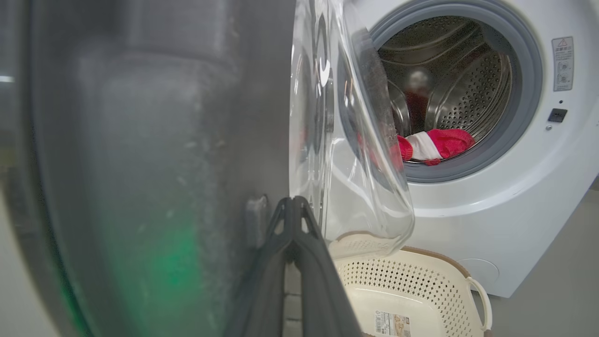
I need to know: is the spot at (490, 73) nearer the camera than the spot at (459, 309) is? Return a boolean.
=> False
Is the spot at (419, 46) farther from the camera than the spot at (522, 81), or is it the other way around?
=> The spot at (419, 46).
Could you check if the spot at (399, 84) is closer to the camera than 130 centimetres? Return a boolean.
=> True
If you measured straight from the spot at (522, 81) to the spot at (549, 208) with a ruler, what would you get?
=> 24.3 centimetres.
From the camera's point of view, is the spot at (538, 87) or the spot at (549, 208) farther away?
=> The spot at (549, 208).
